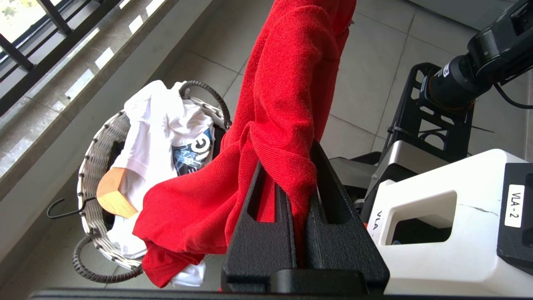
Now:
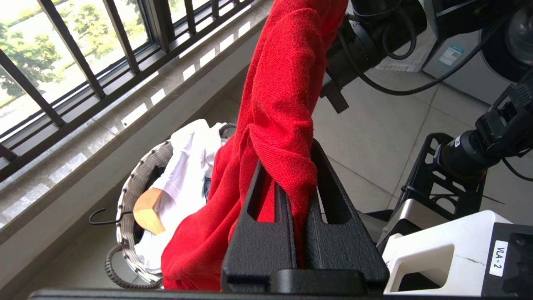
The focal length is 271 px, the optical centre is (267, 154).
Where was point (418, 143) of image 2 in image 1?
[399, 77]
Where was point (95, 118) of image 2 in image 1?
[30, 95]
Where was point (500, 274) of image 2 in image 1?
[518, 224]
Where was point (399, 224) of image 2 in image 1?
[389, 169]
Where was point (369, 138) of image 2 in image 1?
[348, 78]
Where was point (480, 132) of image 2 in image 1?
[472, 55]
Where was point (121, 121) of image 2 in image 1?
[63, 95]
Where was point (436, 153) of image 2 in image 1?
[422, 86]
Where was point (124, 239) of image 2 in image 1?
[92, 228]
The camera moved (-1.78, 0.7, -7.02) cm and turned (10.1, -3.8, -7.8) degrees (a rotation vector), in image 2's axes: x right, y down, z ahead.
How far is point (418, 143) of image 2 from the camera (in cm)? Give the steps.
Match in image 1: (399, 77)
Lens distortion: small
With the camera's turn undone = (399, 77) rotated by (-10.1, 3.8, 7.8) degrees = (424, 144)
Parallax in x = 424 − 418 = 6 px, too small to triangulate
Depth by eye ≈ 127.4 cm
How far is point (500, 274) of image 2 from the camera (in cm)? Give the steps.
Match in image 1: (518, 224)
Lens distortion: small
With the camera's turn undone = (518, 224) rotated by (-10.1, 3.8, 7.8) degrees = (559, 326)
Parallax in x = 559 − 500 = 59 px
Pixels from centre = 559 − 267 = 292 px
Depth = (focal length × move right − pixels from centre × move ahead) / parallax = (271 × (-1.78) − 292 × (-7.02)) / 59 = (-482.38 − (-2049.84)) / 59 = 1567.46 / 59 = 26.6 cm
